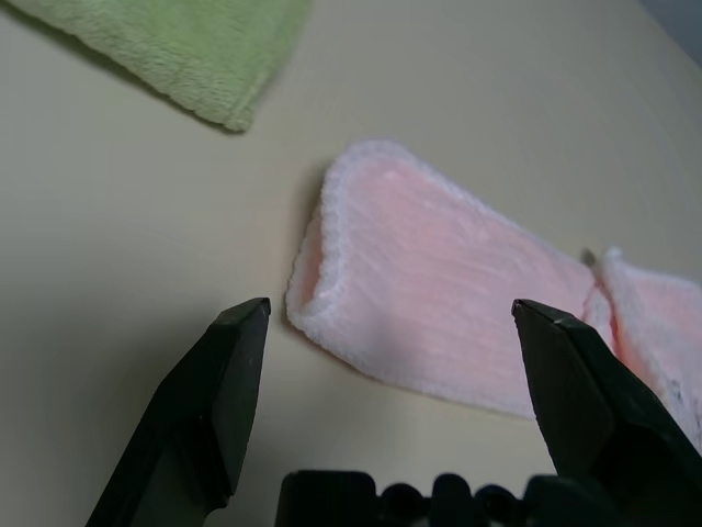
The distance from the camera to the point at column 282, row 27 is 18.9 centimetres.
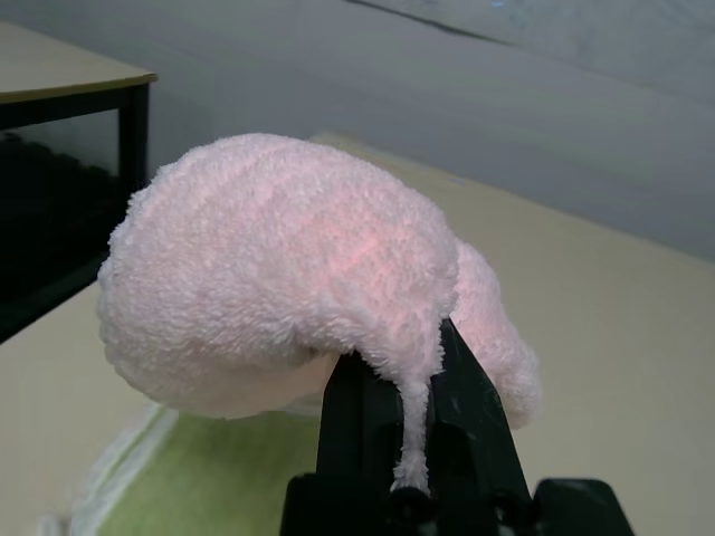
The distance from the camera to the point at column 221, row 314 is 9.8 centimetres.
